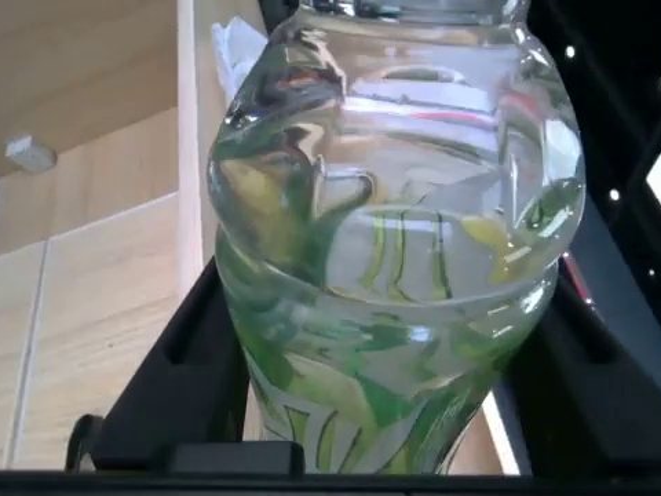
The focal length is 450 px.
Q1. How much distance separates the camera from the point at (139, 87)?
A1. ~111.2 cm

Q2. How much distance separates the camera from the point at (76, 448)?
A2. ~28.9 cm

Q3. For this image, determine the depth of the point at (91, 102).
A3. ~112.7 cm

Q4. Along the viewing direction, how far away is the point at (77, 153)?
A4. ~125.9 cm

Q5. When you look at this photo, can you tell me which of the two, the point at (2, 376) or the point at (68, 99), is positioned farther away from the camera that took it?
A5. the point at (68, 99)

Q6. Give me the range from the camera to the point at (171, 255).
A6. ~33.6 cm

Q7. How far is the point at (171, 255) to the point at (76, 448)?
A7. ~13.7 cm

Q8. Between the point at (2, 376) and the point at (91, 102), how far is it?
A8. ~95.6 cm

